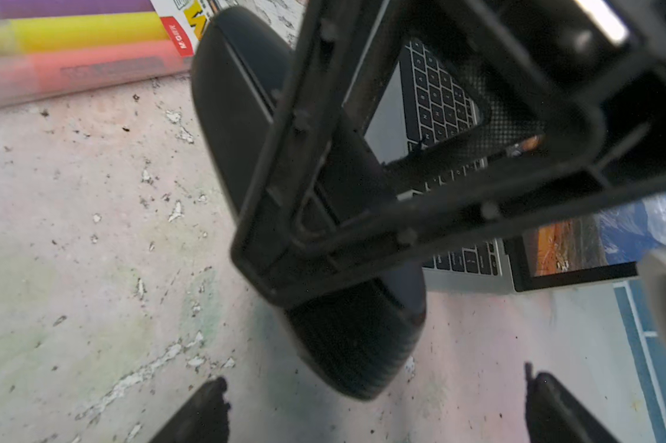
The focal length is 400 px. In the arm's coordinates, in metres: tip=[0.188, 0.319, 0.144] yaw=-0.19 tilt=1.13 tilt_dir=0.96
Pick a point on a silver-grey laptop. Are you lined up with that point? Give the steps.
Silver-grey laptop: pixel (587, 246)
Going straight down, the gripper lands at: (182, 394)
Offset right in the image ≈ 0.271 m
Offset up in the image ≈ 0.104 m
Image right, in the arm's axes = (cos(yaw), sin(yaw)) = (cos(-0.19), sin(-0.19)) = (0.982, -0.189)
Image up, in the arm's axes = (-sin(yaw), cos(yaw)) = (0.189, 0.982)
Move = offset right * image right + offset up * image up = 0.271 * (0.982, -0.189) + 0.104 * (0.189, 0.982) = (0.286, 0.051) m
New position = tip + move = (0.188, 0.319) + (0.286, 0.051) = (0.474, 0.370) m
Length of the move = sqrt(0.286^2 + 0.051^2) = 0.291 m
Lined up (within 0.02 m)? 0.291 >= 0.02, so no
